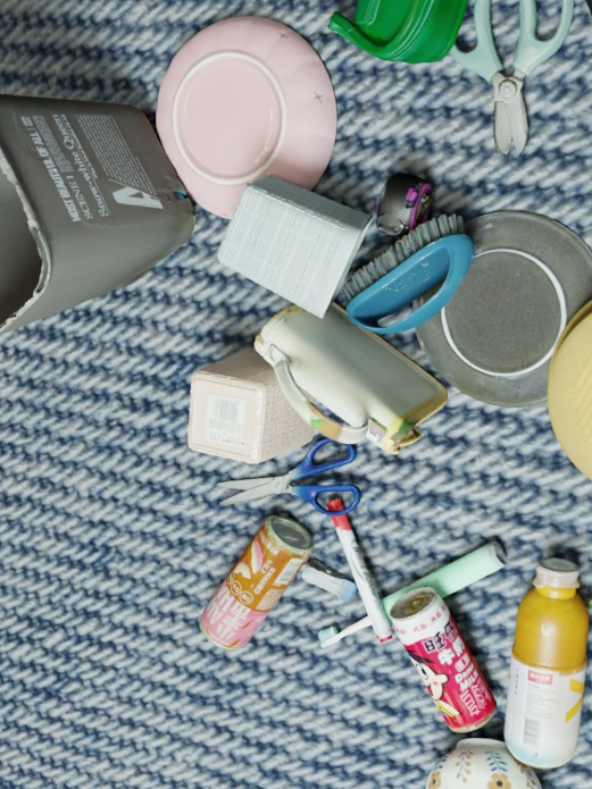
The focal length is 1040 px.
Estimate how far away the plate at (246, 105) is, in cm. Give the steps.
Edge pixels: (231, 18), (231, 218)
Real size ≈ 19.1 cm
Size in pixels = 218 − 18 = 200 px
Distance = focal length × real size ÷ size in pixels = 1040 × 19.1 ÷ 200 = 99.3 cm
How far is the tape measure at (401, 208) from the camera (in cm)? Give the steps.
Edge pixels: (400, 172), (400, 237)
Real size ≈ 5.8 cm
Size in pixels = 237 − 172 = 65 px
Distance = focal length × real size ÷ size in pixels = 1040 × 5.8 ÷ 65 = 92.8 cm
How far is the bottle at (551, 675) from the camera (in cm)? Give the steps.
Edge pixels: (560, 558), (536, 768)
Real size ≈ 19.3 cm
Size in pixels = √((560 − 536)² + (768 − 558)²) = 211 px
Distance = focal length × real size ÷ size in pixels = 1040 × 19.3 ÷ 211 = 95.1 cm
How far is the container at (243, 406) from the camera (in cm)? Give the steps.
Edge pixels: (188, 430), (314, 430)
Real size ≈ 12.1 cm
Size in pixels = 314 − 188 = 126 px
Distance = focal length × real size ÷ size in pixels = 1040 × 12.1 ÷ 126 = 99.9 cm
